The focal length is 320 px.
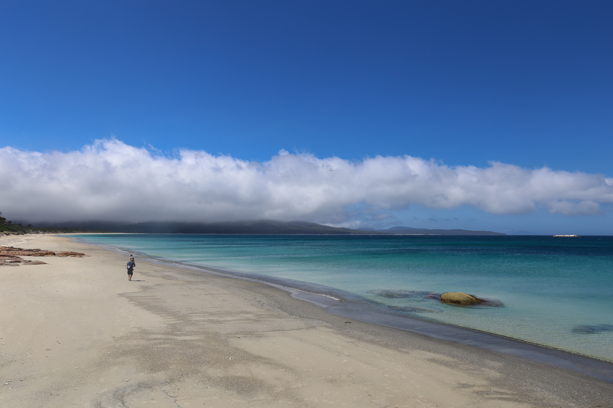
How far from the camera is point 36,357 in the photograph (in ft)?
25.1

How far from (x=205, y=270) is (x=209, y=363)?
2350cm

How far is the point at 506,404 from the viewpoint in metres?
6.42

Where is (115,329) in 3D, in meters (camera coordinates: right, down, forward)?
(-5.95, 3.90, 10.11)

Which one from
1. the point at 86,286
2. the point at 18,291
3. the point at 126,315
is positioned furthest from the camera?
the point at 86,286

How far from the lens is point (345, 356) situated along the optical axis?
8641mm

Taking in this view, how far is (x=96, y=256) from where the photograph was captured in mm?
40406

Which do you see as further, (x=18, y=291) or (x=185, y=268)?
(x=185, y=268)

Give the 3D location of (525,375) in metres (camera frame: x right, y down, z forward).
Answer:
(5.42, 4.24, 8.02)

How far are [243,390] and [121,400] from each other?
85.9 inches

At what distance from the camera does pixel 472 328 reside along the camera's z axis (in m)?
12.4

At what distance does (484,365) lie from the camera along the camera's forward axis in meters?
8.53

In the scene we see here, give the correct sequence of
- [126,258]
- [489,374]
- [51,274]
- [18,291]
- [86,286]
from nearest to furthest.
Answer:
1. [489,374]
2. [18,291]
3. [86,286]
4. [51,274]
5. [126,258]

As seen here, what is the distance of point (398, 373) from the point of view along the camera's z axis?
767cm

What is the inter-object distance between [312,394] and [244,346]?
3264 mm

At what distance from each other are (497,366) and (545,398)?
1.76 meters

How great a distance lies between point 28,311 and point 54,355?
5157 mm

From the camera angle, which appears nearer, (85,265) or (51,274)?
(51,274)

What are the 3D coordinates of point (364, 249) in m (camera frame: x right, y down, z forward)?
(13.24, 10.39, 74.12)

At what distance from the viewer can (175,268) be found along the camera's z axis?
101 ft

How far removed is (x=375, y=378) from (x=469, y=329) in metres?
6.96

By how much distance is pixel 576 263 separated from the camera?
42.0m

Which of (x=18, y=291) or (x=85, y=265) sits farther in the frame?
(x=85, y=265)
